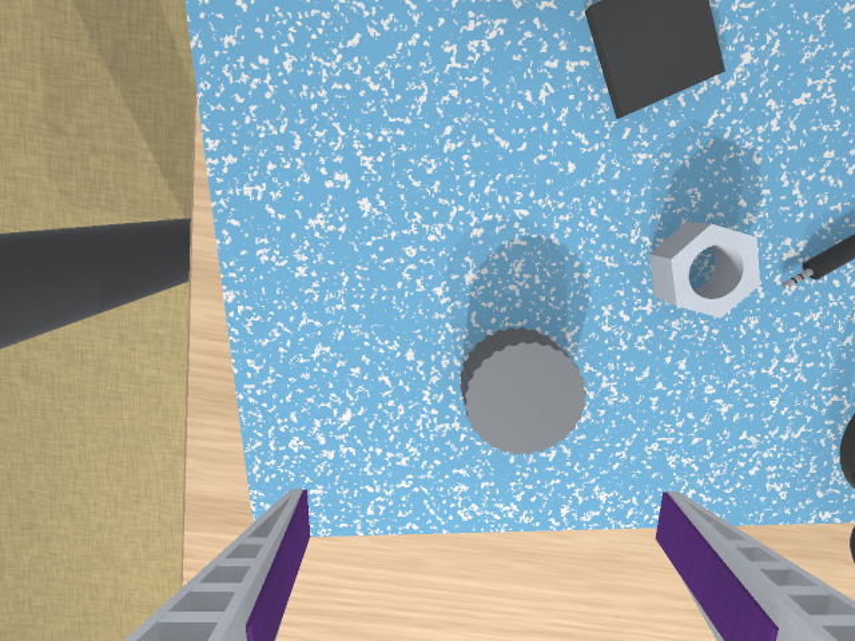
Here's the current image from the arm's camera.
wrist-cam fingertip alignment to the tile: Right by 8.3 centimetres; up by 13.8 centimetres.
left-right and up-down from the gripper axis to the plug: Right by 17.6 centimetres; up by 4.6 centimetres.
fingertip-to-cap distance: 10.7 centimetres.
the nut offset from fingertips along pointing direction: 11.9 centimetres.
